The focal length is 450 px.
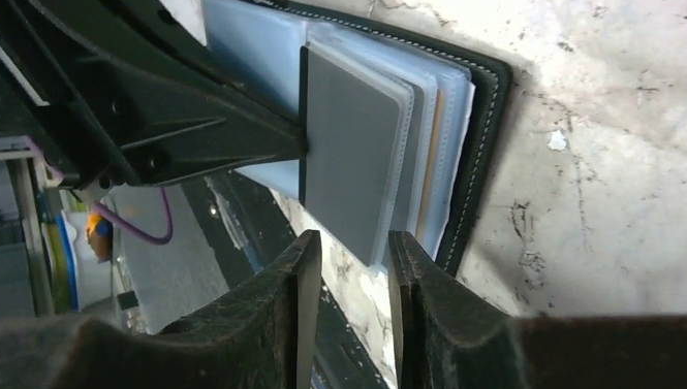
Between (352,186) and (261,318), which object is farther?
(352,186)

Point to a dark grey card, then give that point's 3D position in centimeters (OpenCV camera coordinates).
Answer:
(354, 163), at (0.5, -1.2, 17.9)

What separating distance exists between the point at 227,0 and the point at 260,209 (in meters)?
0.15

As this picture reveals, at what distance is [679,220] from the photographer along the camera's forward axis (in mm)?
106

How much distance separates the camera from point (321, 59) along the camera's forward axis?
0.17 metres

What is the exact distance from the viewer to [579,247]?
0.13m

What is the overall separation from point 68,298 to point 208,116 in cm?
226.7

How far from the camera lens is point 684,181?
0.339 ft

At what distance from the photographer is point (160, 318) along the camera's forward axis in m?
0.64

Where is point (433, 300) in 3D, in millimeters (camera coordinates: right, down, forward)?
(17, 20, 85)

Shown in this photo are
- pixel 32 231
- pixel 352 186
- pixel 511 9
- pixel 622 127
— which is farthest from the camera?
pixel 32 231

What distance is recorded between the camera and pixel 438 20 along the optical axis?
0.16 meters

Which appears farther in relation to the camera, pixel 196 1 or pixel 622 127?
pixel 196 1

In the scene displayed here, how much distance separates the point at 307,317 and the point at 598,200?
3.41 inches

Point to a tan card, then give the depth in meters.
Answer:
[430,161], 0.152 meters

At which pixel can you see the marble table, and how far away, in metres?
[658, 88], 0.105 metres

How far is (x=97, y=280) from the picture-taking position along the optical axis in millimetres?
2156

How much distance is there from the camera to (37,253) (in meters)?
2.03

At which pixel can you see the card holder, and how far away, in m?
[491,128], 0.141 m

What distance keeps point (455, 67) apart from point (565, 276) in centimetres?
7.4

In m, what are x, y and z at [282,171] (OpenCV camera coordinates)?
(-0.029, -0.011, 0.220)
